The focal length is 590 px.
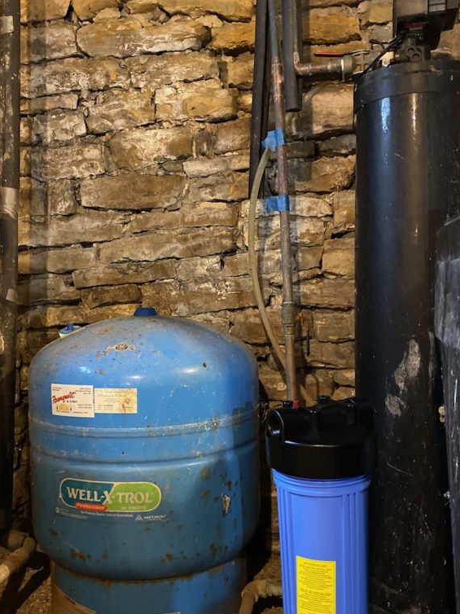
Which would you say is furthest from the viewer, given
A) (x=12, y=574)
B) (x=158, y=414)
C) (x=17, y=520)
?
(x=17, y=520)

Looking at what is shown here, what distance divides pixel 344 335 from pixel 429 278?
637mm

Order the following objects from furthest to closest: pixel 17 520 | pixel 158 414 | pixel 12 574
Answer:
1. pixel 17 520
2. pixel 12 574
3. pixel 158 414

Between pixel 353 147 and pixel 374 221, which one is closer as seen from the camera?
pixel 374 221

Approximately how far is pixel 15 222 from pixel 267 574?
1.57 meters

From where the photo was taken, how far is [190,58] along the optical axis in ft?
7.37

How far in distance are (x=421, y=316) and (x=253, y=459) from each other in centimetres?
67

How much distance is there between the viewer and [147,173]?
228 centimetres

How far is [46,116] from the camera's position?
2368mm

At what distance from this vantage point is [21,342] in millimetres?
2386

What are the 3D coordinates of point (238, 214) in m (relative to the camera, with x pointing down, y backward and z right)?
(-0.34, -2.22, 0.03)

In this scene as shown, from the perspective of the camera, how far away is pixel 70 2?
7.71 ft

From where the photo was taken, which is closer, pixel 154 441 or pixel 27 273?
pixel 154 441

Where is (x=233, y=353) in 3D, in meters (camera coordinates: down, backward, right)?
(0.14, -1.77, 0.01)

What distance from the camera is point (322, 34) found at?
2135 mm

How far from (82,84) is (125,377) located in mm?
1341

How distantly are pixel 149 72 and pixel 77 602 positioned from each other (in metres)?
1.87

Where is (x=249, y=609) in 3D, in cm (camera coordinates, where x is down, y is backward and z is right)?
(92, -174, 6)

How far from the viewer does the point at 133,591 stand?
1.64m

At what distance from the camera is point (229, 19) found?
2226 millimetres

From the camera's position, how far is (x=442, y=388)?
153 cm

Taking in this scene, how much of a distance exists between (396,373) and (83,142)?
1.52 metres
